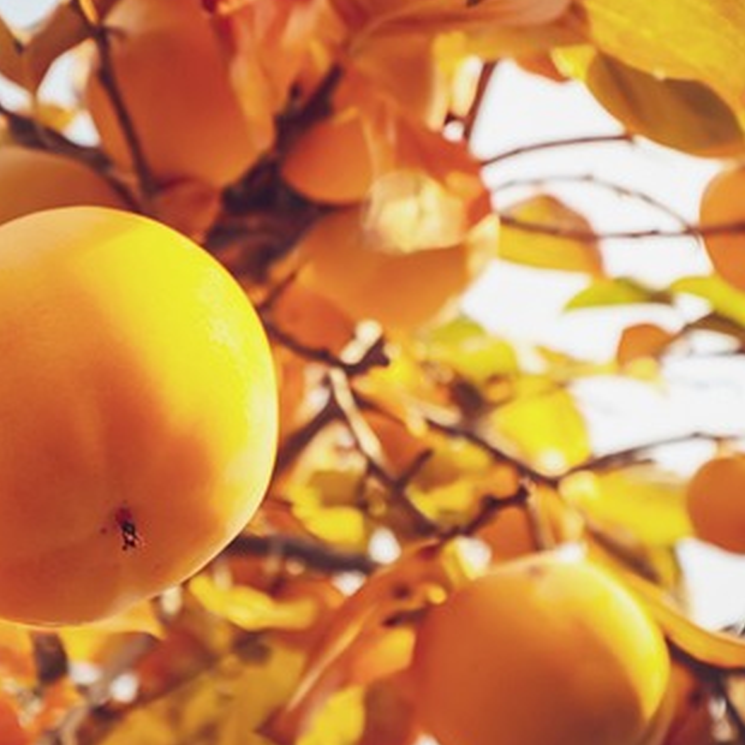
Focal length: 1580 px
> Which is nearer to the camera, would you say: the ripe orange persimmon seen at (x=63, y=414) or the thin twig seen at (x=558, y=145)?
The ripe orange persimmon.
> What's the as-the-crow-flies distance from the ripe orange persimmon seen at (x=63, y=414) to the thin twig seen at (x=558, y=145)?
240 mm.
